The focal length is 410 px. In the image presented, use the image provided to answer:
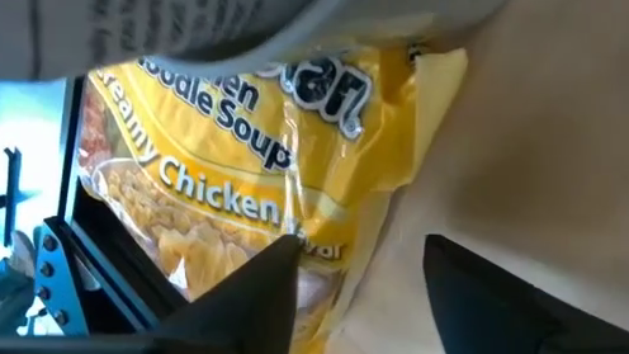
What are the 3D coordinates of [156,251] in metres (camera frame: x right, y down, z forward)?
(-0.053, 0.025, 0.138)

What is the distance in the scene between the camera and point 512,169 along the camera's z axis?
103 millimetres

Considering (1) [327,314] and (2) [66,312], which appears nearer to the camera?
(1) [327,314]

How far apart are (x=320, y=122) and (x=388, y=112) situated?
0.016 m

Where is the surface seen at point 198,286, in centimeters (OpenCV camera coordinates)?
(-3.6, 3.4, 12.9)

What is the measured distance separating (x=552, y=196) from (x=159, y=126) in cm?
11.2

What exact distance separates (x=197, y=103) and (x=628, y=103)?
0.348ft

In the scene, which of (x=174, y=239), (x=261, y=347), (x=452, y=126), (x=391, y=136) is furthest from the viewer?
(x=174, y=239)

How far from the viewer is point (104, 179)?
0.151m

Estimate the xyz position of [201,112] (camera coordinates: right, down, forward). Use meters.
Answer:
(-0.032, -0.018, 0.117)

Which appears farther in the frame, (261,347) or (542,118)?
(542,118)

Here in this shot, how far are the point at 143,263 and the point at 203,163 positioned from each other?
10.7 centimetres

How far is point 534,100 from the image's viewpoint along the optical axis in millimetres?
97

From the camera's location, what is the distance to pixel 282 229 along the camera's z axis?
4.19 inches

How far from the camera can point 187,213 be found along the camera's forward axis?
0.127 m

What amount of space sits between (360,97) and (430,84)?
1.5 cm

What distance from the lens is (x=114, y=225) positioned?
0.211 meters

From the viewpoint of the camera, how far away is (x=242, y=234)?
116 millimetres

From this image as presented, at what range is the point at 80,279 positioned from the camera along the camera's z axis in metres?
0.214

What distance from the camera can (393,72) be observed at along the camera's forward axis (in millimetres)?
87

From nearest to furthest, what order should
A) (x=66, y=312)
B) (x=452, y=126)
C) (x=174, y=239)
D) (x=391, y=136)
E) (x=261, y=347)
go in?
1. (x=261, y=347)
2. (x=391, y=136)
3. (x=452, y=126)
4. (x=174, y=239)
5. (x=66, y=312)

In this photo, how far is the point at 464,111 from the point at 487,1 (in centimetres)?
2.8
